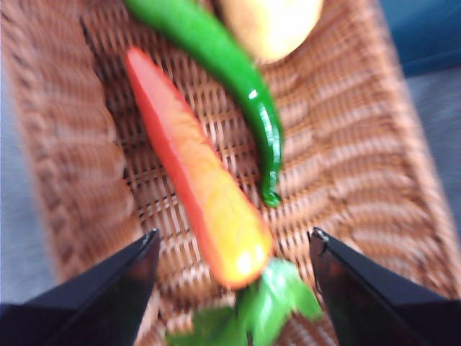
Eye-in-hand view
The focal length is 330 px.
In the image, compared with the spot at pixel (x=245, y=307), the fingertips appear higher.
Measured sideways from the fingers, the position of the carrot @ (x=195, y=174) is 0.9 in to the left.
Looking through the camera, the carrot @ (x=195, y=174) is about 7.0 in away.
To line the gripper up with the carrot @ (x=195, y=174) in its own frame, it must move 0.4 in up.
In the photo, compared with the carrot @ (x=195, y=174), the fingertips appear lower.
